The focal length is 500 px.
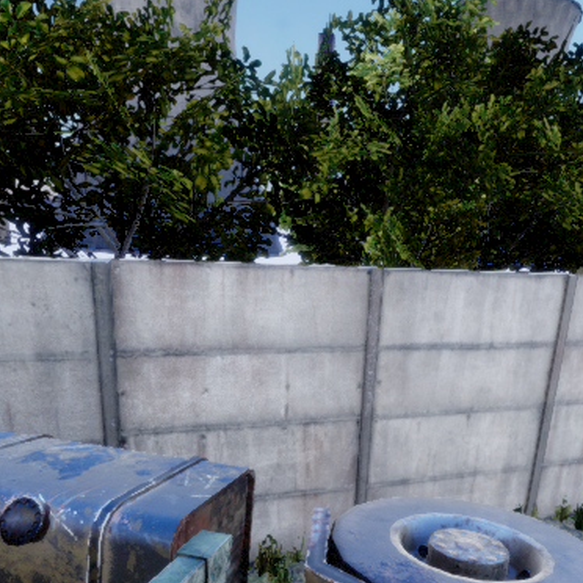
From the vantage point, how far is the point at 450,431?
6.34m

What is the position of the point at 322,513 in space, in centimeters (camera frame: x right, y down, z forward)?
(15, 106, 225)

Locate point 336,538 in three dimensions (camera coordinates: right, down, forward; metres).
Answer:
(0.20, 1.10, 2.08)

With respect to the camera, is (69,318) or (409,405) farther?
(409,405)

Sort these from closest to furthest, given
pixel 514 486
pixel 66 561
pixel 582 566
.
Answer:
pixel 66 561 → pixel 582 566 → pixel 514 486

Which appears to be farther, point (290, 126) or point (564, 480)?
point (564, 480)

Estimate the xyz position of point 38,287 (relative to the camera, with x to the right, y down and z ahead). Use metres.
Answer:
(-2.33, 0.01, 4.96)

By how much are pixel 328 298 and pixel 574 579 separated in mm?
4179

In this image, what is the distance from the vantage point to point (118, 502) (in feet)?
5.72

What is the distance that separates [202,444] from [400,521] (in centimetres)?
371

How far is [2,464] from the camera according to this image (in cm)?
213

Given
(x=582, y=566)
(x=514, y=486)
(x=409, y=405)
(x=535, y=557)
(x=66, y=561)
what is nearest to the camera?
(x=66, y=561)

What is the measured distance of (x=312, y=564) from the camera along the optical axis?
174 cm

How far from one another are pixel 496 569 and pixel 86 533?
63.6 inches

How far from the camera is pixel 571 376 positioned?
265 inches

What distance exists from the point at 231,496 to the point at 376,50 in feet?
23.7

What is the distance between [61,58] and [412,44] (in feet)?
15.1

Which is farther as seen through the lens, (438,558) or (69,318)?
(69,318)

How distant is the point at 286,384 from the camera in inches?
227

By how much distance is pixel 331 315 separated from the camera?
5803mm

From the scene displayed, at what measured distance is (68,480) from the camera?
6.51 feet

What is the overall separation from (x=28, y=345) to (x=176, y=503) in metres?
3.83

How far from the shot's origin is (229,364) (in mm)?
5598
